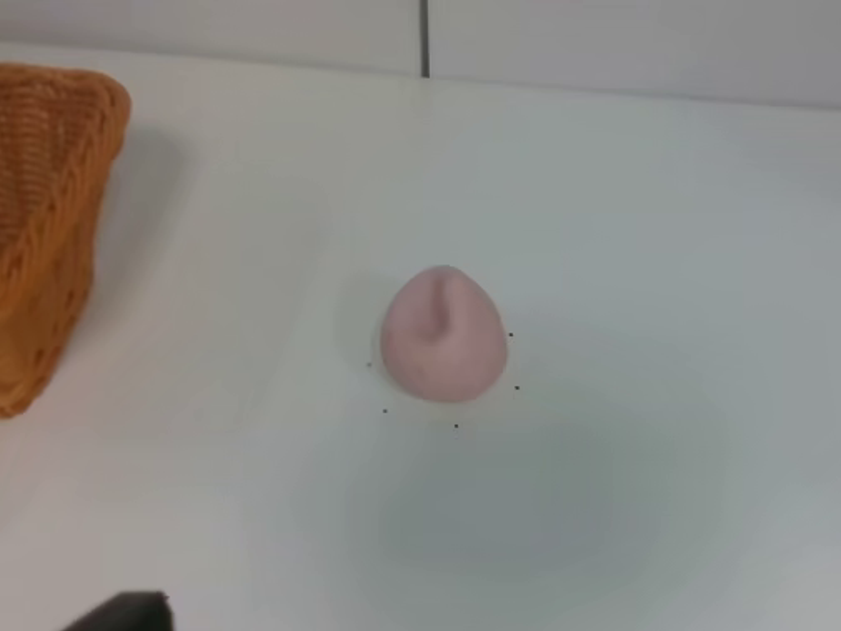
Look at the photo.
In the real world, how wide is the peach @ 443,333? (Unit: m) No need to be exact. Somewhere near 0.07 m.
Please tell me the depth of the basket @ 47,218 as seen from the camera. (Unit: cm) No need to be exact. Depth: 45 cm.
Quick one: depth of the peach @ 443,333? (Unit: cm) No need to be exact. Its depth is about 49 cm.
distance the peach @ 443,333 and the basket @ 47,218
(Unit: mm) I'd say 181 mm.
